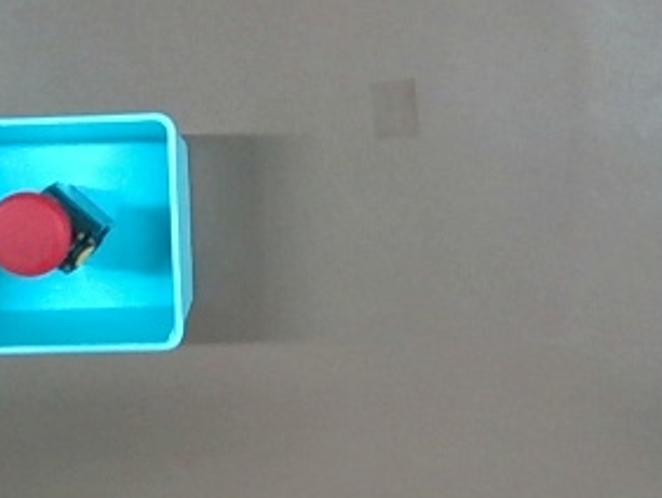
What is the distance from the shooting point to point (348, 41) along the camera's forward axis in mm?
475

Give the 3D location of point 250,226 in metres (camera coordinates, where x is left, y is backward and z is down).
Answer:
(0.043, -0.485, -0.012)

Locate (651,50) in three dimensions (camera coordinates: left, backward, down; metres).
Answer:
(-0.170, -0.474, -0.105)

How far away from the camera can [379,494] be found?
1.633 ft

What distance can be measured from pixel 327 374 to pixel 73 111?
194mm

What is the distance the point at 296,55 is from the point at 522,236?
15.3cm

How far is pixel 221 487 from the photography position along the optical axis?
498 millimetres

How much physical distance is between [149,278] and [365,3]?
185 millimetres

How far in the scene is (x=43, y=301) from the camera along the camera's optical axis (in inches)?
19.28

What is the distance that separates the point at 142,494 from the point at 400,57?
0.894ft

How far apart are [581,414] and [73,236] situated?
11.02 inches

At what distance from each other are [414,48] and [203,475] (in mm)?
255

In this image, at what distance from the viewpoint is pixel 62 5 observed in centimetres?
47.6

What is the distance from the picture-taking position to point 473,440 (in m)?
0.494

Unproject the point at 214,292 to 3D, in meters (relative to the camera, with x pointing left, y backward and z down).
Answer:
(0.062, -0.489, 0.023)

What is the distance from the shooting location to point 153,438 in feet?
1.629

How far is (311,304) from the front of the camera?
0.489 meters

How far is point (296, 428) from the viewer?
49.5 centimetres
